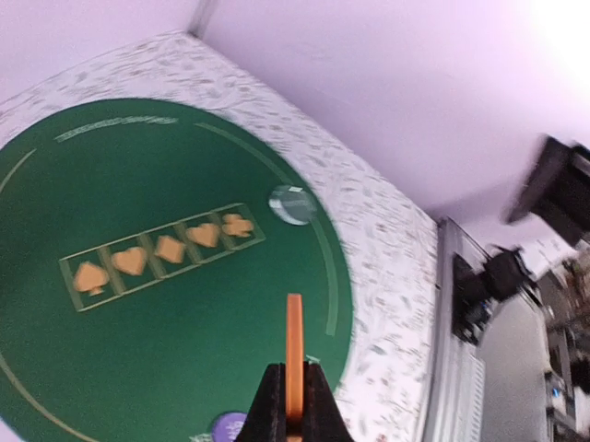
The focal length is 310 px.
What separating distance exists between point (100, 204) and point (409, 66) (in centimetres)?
55.1

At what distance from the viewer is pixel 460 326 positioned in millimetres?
491

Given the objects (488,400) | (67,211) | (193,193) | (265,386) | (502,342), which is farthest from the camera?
(502,342)

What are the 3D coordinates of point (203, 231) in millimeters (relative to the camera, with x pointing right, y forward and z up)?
(-101, 345, -16)

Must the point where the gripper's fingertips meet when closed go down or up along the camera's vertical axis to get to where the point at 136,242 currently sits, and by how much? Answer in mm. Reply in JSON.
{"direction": "up", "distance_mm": 26}

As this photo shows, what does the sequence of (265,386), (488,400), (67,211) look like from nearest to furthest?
(265,386) < (67,211) < (488,400)

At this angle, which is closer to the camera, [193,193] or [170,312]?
[170,312]

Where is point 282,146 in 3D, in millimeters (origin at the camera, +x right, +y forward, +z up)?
(-17, 508, 115)

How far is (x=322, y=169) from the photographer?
0.529 meters

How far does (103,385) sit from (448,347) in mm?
493

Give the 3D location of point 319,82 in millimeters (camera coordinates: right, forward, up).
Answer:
(55, 607, 278)

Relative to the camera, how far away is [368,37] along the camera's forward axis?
1.677 feet

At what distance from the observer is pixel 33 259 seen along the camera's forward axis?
0.226 m

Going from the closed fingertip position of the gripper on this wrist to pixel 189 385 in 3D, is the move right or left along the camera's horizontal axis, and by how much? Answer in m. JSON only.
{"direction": "left", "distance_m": 0.094}

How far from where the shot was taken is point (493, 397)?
1.464 ft

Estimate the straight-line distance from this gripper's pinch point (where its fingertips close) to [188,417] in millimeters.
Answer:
209

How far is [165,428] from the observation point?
0.704 feet

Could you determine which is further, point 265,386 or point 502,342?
point 502,342

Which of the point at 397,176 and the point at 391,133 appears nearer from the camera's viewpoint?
the point at 391,133

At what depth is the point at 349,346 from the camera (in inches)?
14.25

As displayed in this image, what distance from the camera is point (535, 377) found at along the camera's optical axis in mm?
565

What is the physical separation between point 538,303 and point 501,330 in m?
0.413

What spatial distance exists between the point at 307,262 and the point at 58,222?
29.8 cm

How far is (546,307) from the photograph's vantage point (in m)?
0.821

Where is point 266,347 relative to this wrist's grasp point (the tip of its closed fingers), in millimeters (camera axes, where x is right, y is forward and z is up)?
(-27, 215, -85)

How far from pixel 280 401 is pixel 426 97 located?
1.990 ft

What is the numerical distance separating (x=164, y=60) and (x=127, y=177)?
10.96 inches
